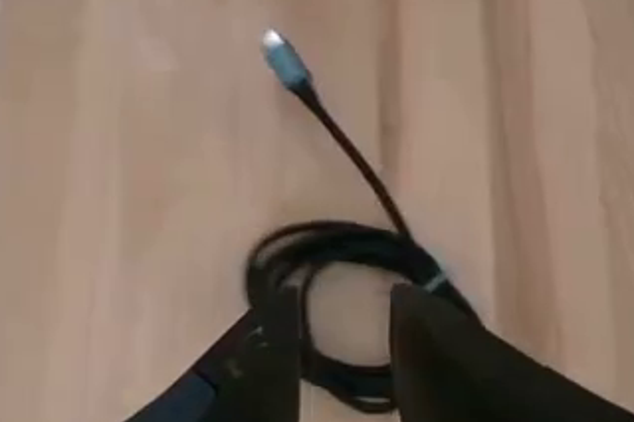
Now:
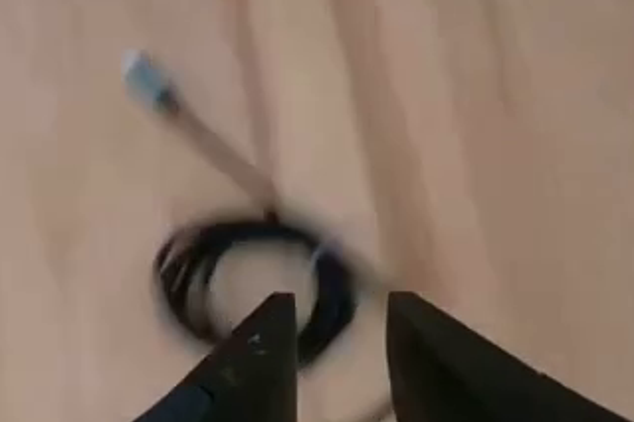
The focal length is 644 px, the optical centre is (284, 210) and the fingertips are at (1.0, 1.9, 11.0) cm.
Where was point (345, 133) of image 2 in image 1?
[476, 170]
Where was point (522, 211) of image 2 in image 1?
out of view
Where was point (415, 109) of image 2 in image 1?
[554, 161]
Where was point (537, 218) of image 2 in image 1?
out of view
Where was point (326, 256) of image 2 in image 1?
[433, 295]
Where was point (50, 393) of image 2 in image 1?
[92, 379]
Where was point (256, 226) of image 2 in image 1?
[364, 246]
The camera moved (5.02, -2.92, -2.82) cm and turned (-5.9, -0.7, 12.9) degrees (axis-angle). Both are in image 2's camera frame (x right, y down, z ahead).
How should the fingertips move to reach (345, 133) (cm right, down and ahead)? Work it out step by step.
Same point in image 1: (476, 170)
Lens distortion: small
Without the rotation = (476, 170) rotated by (5.9, 0.7, -12.9) degrees = (466, 59)
Parallax in x = 466 - 345 = 121 px
Pixels from centre = 466 - 284 = 182 px
Depth = (focal length * move right - pixels from centre * move ahead) / parallax = (644 * 5.02 - 182 * (-2.82)) / 121 = (3232.88 - (-513.24)) / 121 = 3746.12 / 121 = 31.0 cm
Right of the camera = (x - centre x) * depth / focal length = (345 - 284) * 31.0 / 644 = 2.9 cm
Down from the camera = (y - centre y) * depth / focal length = (133 - 210) * 31.0 / 644 = -3.7 cm
From the fingertips = (right, down, depth) - fingertips = (2.9, -3.7, 31.0) - (1.0, 1.9, 11.0) = (1.9, -5.6, 20.0) cm
Between the fingers? no
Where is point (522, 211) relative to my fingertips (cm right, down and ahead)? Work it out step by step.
Same point in image 1: out of view, so can't triangulate
Depth by eye ≈ 29.4 cm
Right of the camera = (x - centre x) * depth / focal length = (522 - 284) * 29.4 / 644 = 10.9 cm
Down from the camera = (y - centre y) * depth / focal length = (211 - 210) * 29.4 / 644 = 0.0 cm
From the fingertips = (right, down, depth) - fingertips = (10.9, 0.0, 29.4) - (1.0, 1.9, 11.0) = (9.9, -1.9, 18.4) cm
Between the fingers? no
